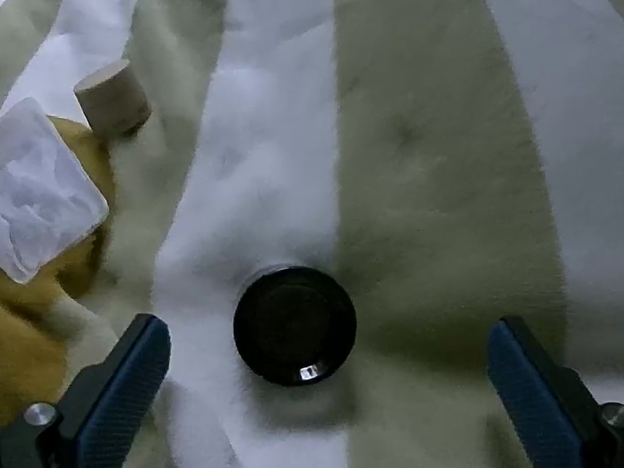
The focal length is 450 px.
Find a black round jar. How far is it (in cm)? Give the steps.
Position in the image: (294, 324)
Endpoints: (232, 327), (356, 327)
Apparent span = 356 - 232 = 124 px
True span ≈ 3.6 cm
Depth = focal length · true span / apparent span = 450 · 3.6 / 124 = 13.1 cm
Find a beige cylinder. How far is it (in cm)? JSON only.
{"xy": [112, 101], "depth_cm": 19.0}
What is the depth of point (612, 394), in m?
0.110
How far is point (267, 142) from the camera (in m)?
0.180
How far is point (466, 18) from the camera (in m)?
0.174
